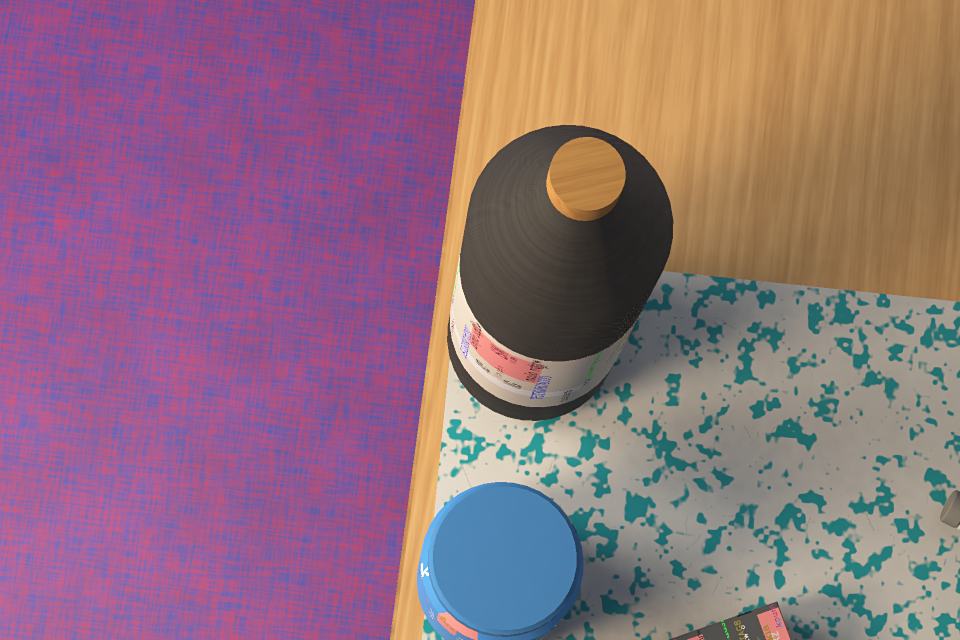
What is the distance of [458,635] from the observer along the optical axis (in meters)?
1.147

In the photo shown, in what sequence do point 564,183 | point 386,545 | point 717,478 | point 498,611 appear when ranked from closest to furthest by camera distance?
point 564,183 < point 498,611 < point 717,478 < point 386,545

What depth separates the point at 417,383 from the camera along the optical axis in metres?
1.872

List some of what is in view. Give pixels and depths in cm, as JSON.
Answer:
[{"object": "jar", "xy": [499, 565], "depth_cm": 111.9}]

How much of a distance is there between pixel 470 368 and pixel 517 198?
21.6 centimetres

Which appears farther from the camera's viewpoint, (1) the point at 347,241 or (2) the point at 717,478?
(1) the point at 347,241

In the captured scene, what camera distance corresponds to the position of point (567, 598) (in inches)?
44.03

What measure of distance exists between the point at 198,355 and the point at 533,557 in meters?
0.791

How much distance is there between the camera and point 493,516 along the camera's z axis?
1.124 meters

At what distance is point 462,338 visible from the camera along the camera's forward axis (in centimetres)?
115.9

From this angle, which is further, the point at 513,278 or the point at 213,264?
the point at 213,264

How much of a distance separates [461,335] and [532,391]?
44 millimetres

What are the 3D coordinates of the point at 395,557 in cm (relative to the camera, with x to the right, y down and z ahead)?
(-6.5, 18.2, 184.2)

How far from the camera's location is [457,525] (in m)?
1.122

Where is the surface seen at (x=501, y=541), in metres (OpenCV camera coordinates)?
(0.010, 0.103, 1.121)

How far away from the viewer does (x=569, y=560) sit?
3.677 feet

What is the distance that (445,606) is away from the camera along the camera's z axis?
1.116m

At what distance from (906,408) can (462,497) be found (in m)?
0.264
